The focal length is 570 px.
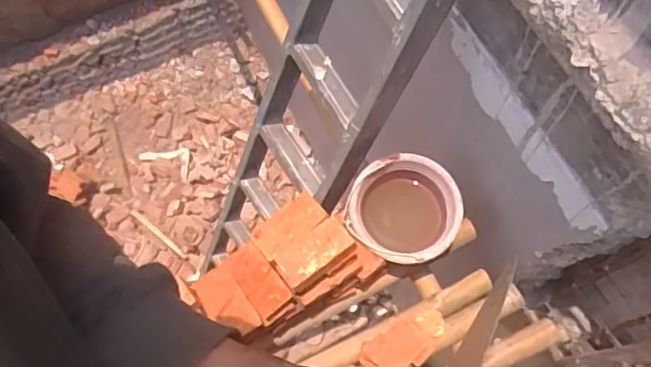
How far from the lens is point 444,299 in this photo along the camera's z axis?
1.33 meters

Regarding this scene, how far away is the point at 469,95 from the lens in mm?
1168

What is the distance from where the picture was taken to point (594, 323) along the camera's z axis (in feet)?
4.55

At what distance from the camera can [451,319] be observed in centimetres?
130.2

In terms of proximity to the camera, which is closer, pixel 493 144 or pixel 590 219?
pixel 590 219

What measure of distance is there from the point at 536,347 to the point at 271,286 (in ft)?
1.96

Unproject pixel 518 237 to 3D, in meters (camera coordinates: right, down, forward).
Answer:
(0.421, 0.118, 1.244)

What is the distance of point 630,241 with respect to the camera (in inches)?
40.37

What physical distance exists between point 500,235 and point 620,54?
23.55 inches

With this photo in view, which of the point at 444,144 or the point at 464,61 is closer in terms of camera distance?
the point at 464,61

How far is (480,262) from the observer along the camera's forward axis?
4.379ft

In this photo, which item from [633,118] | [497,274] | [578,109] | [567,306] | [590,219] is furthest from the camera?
[567,306]

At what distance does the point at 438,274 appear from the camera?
4.534 feet

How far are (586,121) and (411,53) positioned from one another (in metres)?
0.41

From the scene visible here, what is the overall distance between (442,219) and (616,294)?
396mm

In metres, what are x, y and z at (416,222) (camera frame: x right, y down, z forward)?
(0.221, 0.093, 1.377)

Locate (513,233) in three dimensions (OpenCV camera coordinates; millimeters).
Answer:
(411, 110, 1249)

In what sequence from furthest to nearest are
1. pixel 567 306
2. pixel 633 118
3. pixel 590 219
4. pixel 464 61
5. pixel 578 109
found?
pixel 567 306 → pixel 464 61 → pixel 590 219 → pixel 578 109 → pixel 633 118

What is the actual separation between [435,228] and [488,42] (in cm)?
49.7

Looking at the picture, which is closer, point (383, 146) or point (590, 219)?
point (590, 219)

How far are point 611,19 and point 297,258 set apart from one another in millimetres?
684

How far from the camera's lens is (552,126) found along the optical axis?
968 millimetres

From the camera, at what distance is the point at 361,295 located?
137.0cm
